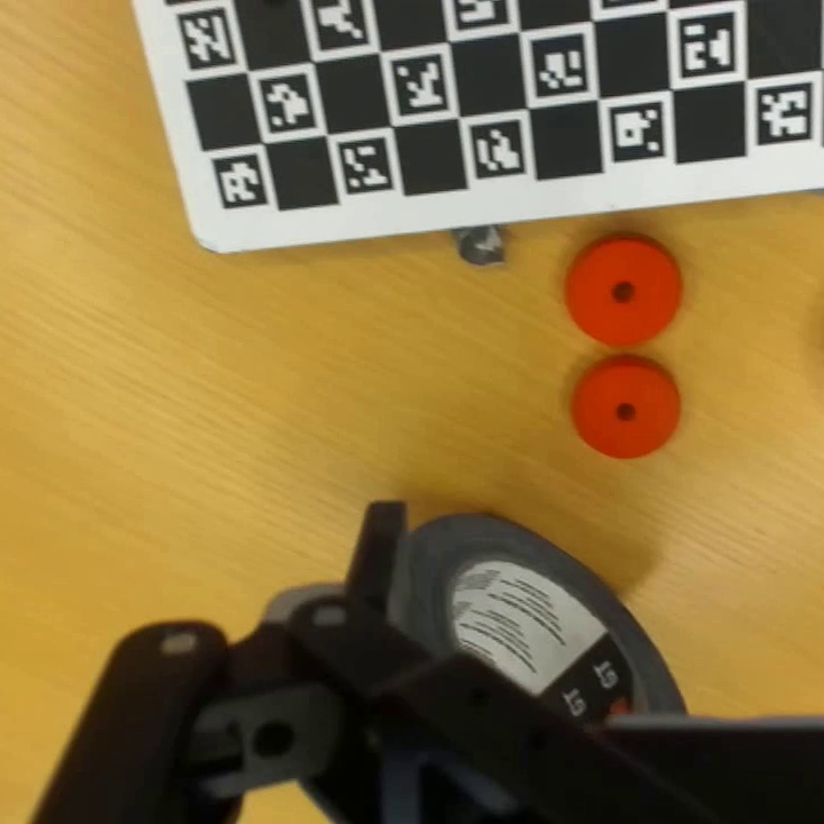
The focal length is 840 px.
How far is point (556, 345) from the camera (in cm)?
29.0
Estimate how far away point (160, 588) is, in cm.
36.2
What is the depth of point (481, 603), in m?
0.31
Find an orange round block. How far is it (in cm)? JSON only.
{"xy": [624, 402], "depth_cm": 28.6}
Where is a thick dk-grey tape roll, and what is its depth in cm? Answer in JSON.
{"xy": [497, 599], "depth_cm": 31.1}
